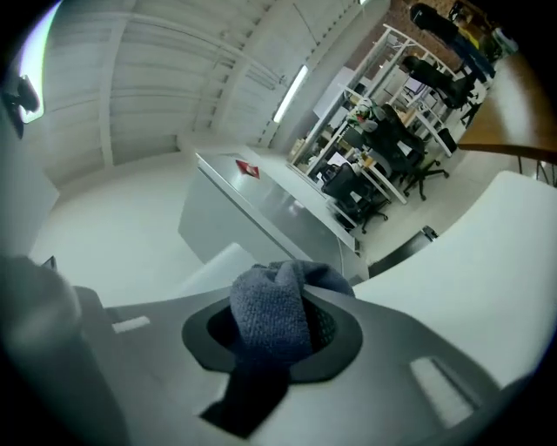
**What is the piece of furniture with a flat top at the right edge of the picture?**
A wooden table

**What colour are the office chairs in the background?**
Black

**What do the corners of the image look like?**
Dark, from the wide-angle lens

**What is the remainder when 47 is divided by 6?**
The remainder is 5.

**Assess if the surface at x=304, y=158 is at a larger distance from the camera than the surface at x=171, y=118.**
yes

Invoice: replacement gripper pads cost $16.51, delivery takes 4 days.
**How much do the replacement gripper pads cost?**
$16.51

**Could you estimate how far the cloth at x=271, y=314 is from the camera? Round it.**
6 centimeters

